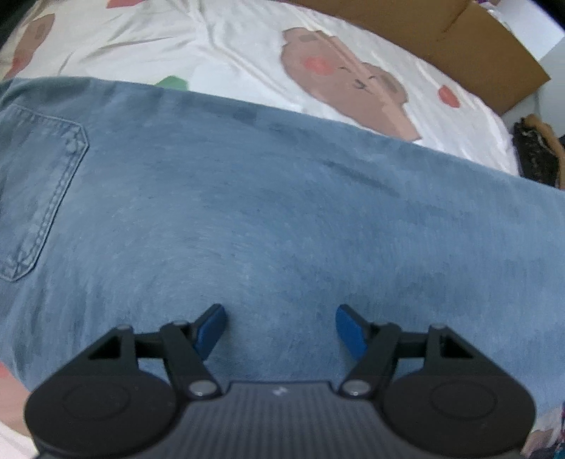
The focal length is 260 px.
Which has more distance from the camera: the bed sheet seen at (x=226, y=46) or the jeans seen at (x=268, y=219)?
The bed sheet is deeper.
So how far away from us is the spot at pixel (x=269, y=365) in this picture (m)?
0.150 metres or so.
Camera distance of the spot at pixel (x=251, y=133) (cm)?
Roughly 20.2 centimetres.
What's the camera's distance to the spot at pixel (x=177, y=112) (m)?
Roughly 0.197 metres from the viewpoint.
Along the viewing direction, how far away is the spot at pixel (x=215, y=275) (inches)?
Roughly 6.5 inches from the viewpoint.
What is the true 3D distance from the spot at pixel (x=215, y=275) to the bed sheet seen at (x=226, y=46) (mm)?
About 283 millimetres, straight-line.
